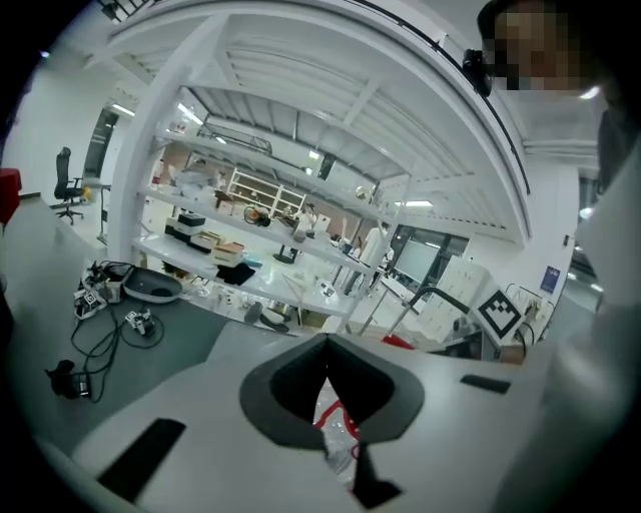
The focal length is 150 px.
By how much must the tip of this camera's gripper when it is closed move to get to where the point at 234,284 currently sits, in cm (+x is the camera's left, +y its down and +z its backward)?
(62.1, 11.8, -83.6)

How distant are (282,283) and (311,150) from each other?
1.29 metres

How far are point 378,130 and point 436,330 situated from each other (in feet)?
13.15

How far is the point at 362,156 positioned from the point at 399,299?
14.496ft

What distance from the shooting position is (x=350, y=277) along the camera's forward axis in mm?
3274

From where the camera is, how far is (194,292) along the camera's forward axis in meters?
1.13

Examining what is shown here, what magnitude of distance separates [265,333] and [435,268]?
15.784 feet

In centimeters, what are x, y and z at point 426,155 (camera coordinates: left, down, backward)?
(-159.6, -162.2, -183.2)

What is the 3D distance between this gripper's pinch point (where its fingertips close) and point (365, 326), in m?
1.36

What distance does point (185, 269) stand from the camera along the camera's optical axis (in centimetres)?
85.1

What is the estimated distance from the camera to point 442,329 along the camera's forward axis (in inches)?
102.70

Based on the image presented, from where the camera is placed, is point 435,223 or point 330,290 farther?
point 435,223

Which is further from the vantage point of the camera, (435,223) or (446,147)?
(435,223)

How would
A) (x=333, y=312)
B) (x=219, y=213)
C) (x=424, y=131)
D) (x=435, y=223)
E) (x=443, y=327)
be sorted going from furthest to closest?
(x=435, y=223), (x=443, y=327), (x=424, y=131), (x=333, y=312), (x=219, y=213)

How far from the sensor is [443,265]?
3724 millimetres

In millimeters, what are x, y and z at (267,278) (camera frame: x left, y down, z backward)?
(475, 160, -1230)

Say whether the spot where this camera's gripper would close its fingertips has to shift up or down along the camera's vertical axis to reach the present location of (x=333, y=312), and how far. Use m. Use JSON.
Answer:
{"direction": "down", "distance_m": 0.377}

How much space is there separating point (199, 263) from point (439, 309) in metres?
4.15

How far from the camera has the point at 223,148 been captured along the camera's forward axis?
2.264 ft

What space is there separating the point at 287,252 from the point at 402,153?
339.4 centimetres

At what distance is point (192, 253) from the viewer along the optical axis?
39.21 inches

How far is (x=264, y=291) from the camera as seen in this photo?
1.03 meters

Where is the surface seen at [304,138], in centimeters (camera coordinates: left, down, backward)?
(17.6, -110.7, -116.9)

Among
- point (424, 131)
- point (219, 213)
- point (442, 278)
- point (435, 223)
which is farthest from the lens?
point (435, 223)

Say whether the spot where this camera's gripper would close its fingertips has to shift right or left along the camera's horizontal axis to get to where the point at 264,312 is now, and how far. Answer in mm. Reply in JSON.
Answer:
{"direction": "left", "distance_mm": 570}

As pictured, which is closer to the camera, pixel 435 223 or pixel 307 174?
pixel 307 174

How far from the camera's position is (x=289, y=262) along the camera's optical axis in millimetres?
3579
